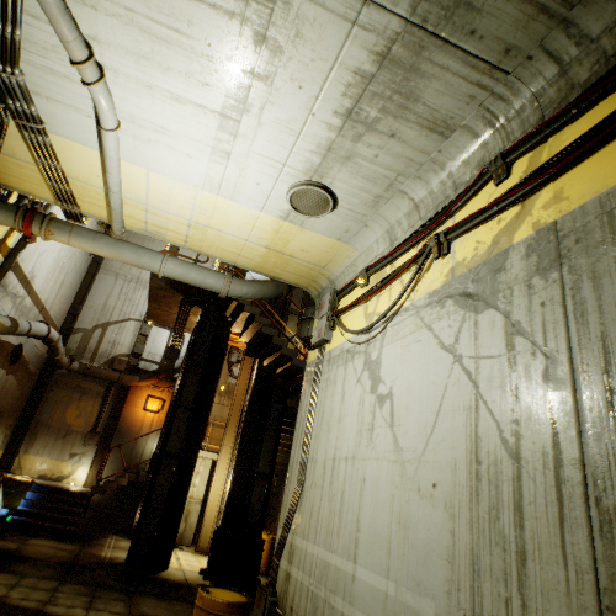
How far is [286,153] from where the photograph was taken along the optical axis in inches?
230

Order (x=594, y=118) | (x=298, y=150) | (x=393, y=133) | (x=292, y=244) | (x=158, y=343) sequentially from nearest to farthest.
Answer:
1. (x=594, y=118)
2. (x=393, y=133)
3. (x=298, y=150)
4. (x=292, y=244)
5. (x=158, y=343)

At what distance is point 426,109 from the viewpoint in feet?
16.2

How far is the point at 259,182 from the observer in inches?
255

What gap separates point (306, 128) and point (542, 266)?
3.41m

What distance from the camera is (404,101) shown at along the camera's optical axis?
4.87m

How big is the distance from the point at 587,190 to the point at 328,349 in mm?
5142

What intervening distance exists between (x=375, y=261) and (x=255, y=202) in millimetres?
2340

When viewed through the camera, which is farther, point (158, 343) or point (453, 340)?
point (158, 343)

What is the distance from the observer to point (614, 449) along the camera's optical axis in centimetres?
276

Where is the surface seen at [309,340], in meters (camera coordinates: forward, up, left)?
(9.16, -0.75, -0.01)

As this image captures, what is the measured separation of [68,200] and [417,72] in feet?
21.8

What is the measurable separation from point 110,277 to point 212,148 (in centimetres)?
1616

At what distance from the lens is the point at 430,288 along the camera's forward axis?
5.30 m

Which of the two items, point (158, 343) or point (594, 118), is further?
point (158, 343)

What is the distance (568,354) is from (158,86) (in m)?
5.52

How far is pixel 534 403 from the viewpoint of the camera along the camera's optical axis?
3396 millimetres

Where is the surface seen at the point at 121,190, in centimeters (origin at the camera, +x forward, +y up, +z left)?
(692, 215, 341)

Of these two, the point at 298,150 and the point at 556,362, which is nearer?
the point at 556,362

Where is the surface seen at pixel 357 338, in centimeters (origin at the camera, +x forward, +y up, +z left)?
(686, -51, -83)

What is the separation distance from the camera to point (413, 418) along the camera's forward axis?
15.7 ft

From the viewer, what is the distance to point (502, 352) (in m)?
3.87

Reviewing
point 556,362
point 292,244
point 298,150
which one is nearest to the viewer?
point 556,362
